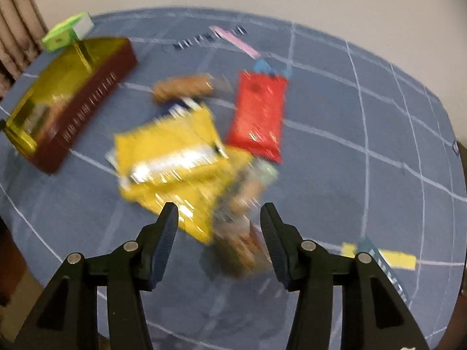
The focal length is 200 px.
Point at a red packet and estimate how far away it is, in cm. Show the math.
Location: (255, 132)
Opposite edges: (235, 113), (282, 119)
Span in the image = sqrt((282 - 235)**2 + (119 - 113)**2) = 47 px
Physical span ~ 5.1 cm
Depth = focal length * physical span / span in the image = 200 * 5.1 / 47 = 21.7 cm
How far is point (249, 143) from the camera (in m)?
0.200
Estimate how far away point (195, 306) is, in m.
0.137
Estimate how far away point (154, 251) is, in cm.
7.1
